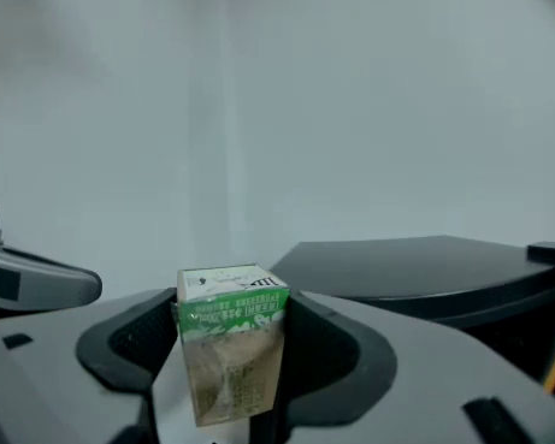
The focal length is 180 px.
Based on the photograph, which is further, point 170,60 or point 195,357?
point 170,60

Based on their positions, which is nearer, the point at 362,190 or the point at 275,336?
the point at 275,336

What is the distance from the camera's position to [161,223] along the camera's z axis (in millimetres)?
435

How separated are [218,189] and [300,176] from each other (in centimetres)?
23.4

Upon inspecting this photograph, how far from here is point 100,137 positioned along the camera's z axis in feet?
0.838

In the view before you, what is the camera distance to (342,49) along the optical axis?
0.426 meters

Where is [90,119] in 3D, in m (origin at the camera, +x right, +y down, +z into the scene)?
(-0.393, -0.221, 0.225)

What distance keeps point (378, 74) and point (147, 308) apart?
0.668m

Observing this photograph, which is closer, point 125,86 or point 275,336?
point 275,336

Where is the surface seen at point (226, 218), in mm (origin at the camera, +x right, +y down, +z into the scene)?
(-140, -9, 492)

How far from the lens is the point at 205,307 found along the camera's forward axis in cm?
6.9

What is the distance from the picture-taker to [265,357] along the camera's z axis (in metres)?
0.085

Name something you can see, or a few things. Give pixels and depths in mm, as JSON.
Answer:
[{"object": "small green-and-white carton", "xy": [232, 343], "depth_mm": 75}]

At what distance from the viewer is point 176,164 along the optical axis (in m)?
0.485

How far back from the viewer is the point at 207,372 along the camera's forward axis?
0.072m

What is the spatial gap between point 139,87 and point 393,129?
700mm

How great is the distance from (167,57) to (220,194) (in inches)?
21.36

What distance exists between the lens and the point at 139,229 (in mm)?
367
